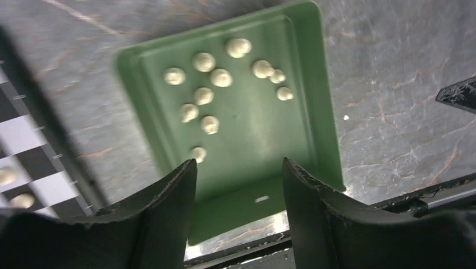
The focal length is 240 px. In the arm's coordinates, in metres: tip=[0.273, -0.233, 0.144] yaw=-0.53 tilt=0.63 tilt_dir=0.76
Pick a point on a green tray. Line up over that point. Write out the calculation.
Green tray: pixel (252, 135)
Going straight down, the gripper lands at: (216, 120)
Offset right in the image ≈ 0.044 m
Offset up in the image ≈ -0.022 m
Image right, in the arm's axes = (cos(yaw), sin(yaw)) = (cos(-0.53), sin(-0.53)) = (0.863, -0.506)
Image up, in the arm's axes = (-sin(yaw), cos(yaw)) = (0.506, 0.863)
Move = offset right * image right + offset up * image up = 0.044 * (0.863, -0.506) + (-0.022) * (0.506, 0.863) = (0.027, -0.041) m
Goal = tip + move = (0.273, -0.233) + (0.027, -0.041) = (0.300, -0.274) m
Length of the move = sqrt(0.027^2 + (-0.041)^2) = 0.049 m
Lined up before moving (within 0.02 m)? 0.049 >= 0.02, so no
